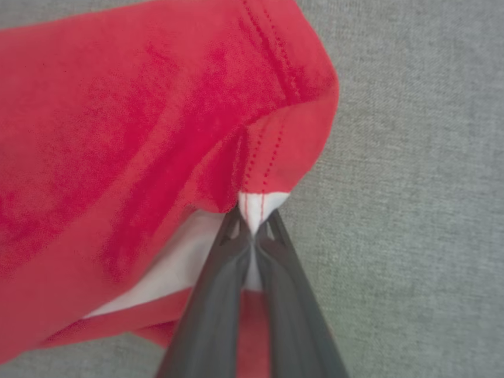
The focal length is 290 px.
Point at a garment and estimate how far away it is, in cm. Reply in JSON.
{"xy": [73, 133], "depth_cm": 11.2}
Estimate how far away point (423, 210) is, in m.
0.11
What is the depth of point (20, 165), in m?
0.11
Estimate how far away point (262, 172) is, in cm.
9.5
